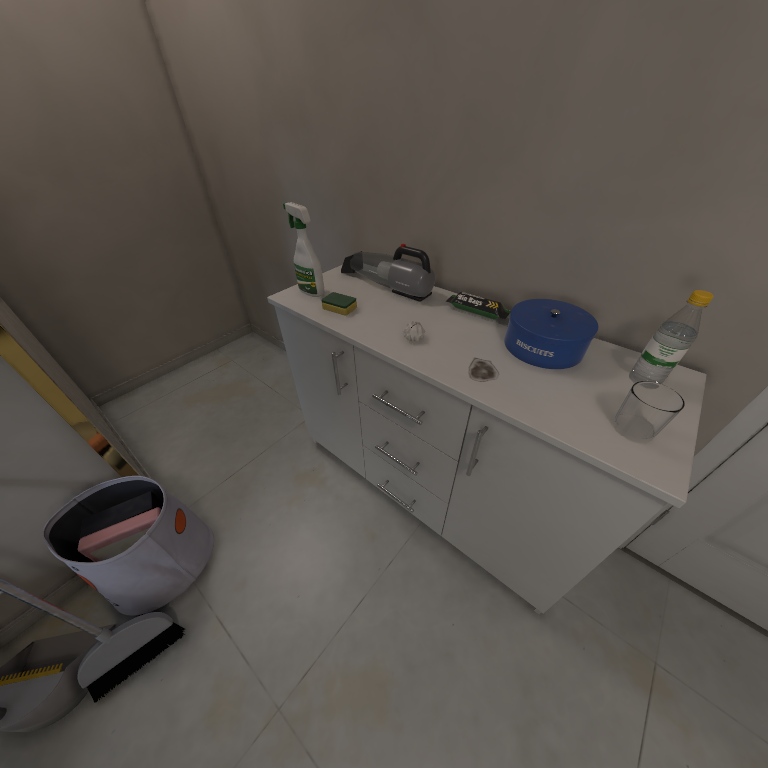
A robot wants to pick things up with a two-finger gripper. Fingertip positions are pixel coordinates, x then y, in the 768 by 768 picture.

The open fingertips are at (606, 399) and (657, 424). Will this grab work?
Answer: No

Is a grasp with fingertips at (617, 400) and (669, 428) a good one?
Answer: Yes

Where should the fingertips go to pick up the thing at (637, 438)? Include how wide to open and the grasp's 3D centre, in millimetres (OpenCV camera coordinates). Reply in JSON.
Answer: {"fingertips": [[618, 403], [670, 428]], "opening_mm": 85, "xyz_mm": [470, 57, 589]}

